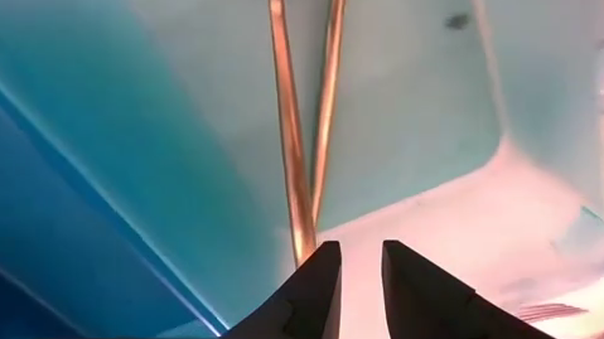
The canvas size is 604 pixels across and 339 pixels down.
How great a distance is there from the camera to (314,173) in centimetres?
17.6

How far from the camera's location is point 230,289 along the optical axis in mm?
216

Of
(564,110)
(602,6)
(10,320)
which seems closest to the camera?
(602,6)

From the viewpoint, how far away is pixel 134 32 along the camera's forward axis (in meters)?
0.144

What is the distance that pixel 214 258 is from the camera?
204mm

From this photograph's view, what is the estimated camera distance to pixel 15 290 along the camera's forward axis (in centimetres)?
20.5

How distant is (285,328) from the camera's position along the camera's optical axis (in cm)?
6.0

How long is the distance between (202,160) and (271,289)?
0.278 feet

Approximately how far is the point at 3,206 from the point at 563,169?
252 mm

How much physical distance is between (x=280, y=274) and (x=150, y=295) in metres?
0.070

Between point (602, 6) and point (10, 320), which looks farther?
point (10, 320)

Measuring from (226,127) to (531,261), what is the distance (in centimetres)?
17.7

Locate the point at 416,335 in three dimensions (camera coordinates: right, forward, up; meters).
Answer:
(0.022, 0.074, -0.031)

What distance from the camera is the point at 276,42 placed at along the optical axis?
0.485ft

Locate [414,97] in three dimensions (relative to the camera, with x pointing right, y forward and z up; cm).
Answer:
(4.5, 16.1, 2.8)

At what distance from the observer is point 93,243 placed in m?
0.196

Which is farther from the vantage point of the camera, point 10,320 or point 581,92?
point 10,320

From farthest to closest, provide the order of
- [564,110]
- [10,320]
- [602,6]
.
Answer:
[10,320], [564,110], [602,6]

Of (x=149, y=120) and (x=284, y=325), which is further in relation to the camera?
(x=149, y=120)

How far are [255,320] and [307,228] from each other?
0.424 ft

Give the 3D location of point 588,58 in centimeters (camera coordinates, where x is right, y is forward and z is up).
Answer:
(11.2, 15.4, 4.3)

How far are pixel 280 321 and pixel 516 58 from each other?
5.58 inches

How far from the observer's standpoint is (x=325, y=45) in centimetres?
14.7
